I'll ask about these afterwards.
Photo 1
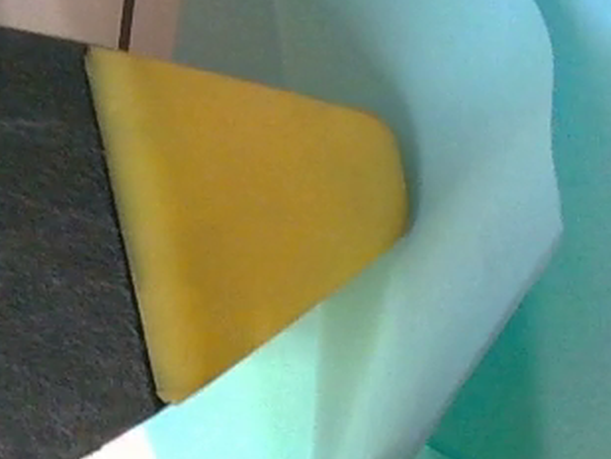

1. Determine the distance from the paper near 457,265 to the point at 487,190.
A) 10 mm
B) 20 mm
A)
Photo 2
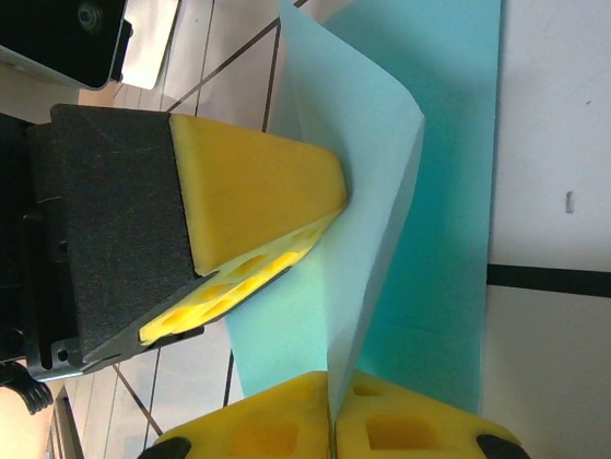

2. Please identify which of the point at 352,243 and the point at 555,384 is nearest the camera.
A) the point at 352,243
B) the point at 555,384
B)
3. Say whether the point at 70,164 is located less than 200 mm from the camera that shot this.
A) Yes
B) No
A)
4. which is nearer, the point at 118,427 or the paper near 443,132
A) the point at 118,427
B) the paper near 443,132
B)
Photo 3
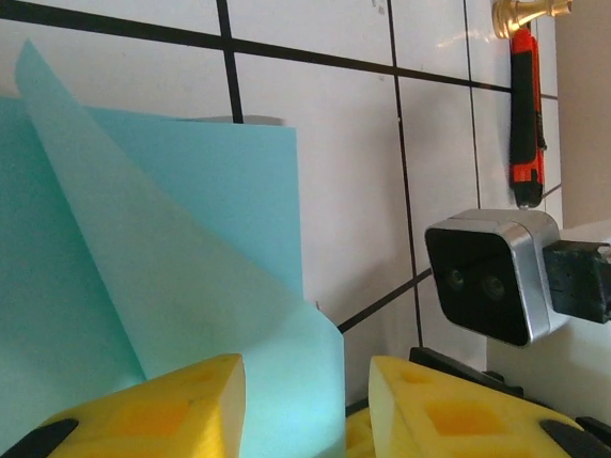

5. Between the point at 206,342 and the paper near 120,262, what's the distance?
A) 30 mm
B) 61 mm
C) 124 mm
A)
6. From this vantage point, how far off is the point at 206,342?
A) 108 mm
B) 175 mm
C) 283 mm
A)
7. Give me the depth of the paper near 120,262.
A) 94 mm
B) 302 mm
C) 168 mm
A)
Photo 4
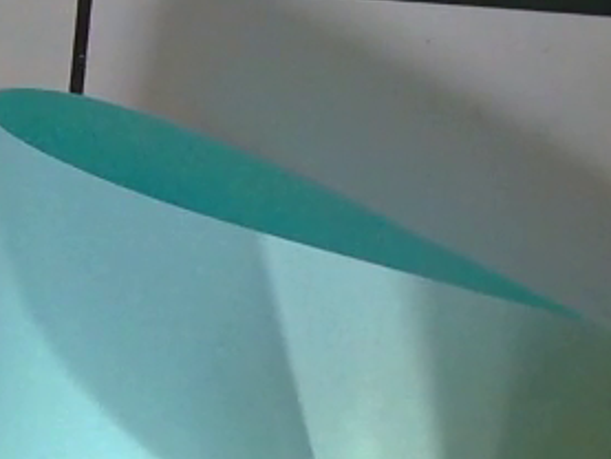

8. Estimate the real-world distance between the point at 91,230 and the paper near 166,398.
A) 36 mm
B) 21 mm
B)
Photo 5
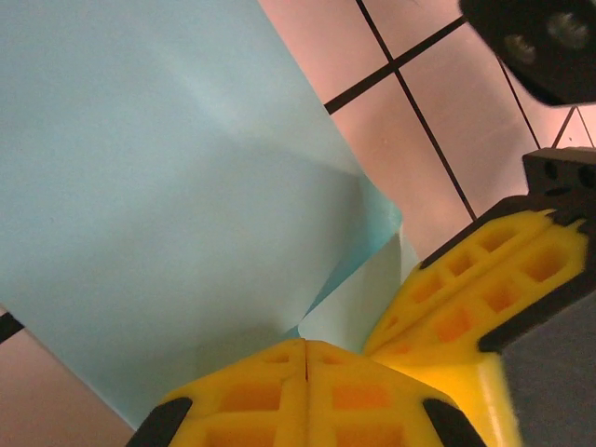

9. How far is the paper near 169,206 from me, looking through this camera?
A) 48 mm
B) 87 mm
B)
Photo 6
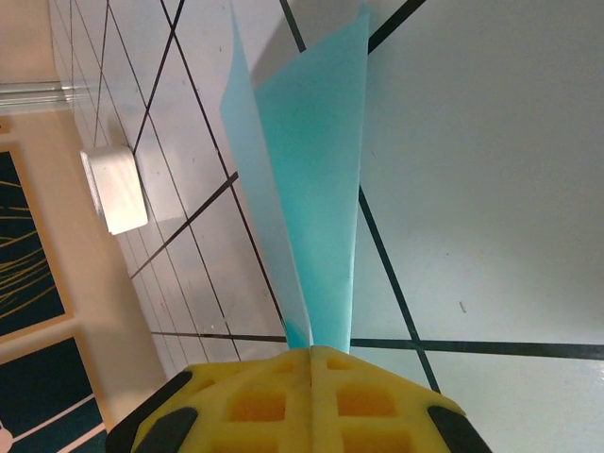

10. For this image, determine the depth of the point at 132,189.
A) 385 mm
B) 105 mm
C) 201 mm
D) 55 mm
A)
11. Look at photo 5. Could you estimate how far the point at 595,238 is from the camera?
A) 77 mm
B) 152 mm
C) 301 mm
A)
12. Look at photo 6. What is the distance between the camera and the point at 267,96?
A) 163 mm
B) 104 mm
A)
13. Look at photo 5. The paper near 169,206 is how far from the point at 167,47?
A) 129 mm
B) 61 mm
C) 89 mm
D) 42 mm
D)
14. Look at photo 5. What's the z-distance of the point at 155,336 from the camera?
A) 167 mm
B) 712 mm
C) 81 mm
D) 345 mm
C)
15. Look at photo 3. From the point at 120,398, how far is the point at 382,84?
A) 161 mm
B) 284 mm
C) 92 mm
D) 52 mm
A)
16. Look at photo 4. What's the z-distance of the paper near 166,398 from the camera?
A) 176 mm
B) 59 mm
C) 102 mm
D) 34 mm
C)
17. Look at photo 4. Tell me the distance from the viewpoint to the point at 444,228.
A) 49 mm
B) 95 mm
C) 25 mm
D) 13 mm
B)
